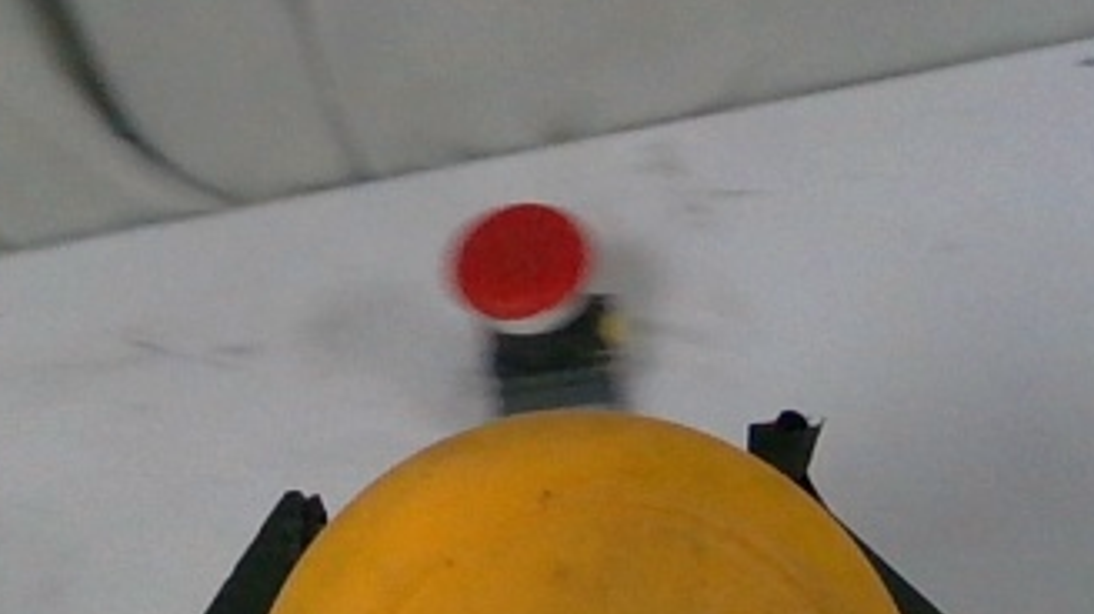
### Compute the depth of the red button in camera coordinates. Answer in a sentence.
That's 36.4 cm.

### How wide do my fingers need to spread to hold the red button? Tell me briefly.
Looks like 3.8 cm.

